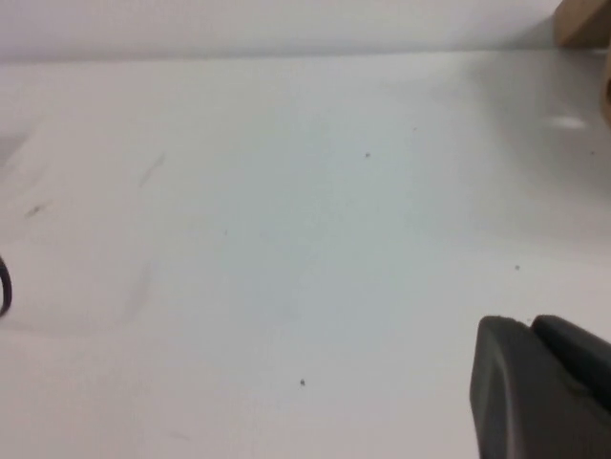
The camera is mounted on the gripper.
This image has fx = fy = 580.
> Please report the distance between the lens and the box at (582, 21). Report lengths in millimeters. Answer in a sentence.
Relative to the camera, the box at (582, 21) sits at a depth of 612 millimeters.
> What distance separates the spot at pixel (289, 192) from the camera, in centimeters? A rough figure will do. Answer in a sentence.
The distance from the camera to the spot at pixel (289, 192) is 48 centimeters.
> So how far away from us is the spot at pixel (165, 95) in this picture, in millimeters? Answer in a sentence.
The depth of the spot at pixel (165, 95) is 663 millimeters.
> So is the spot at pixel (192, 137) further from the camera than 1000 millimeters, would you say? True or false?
false
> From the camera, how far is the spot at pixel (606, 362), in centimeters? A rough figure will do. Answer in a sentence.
The spot at pixel (606, 362) appears at a camera distance of 9 centimeters.
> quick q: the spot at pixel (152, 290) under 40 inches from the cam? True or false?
true
